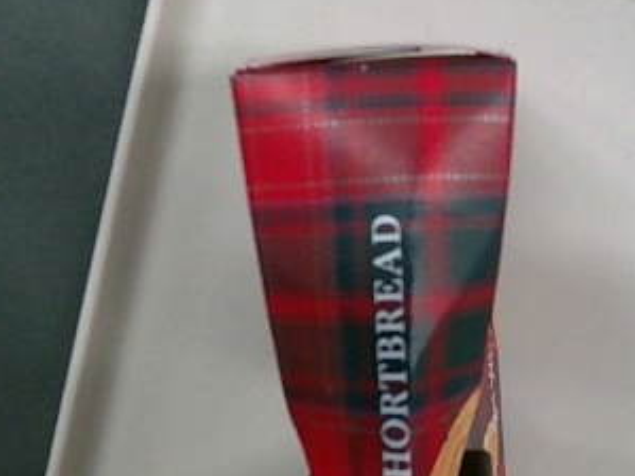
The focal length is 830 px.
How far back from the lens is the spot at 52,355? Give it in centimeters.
approximately 23.3 centimeters
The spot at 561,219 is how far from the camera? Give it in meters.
approximately 0.225 meters
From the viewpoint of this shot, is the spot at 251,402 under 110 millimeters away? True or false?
false
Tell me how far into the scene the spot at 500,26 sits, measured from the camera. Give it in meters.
approximately 0.216 meters
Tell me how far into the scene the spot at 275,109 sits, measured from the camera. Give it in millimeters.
approximately 101 millimeters
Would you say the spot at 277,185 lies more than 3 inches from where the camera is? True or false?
true
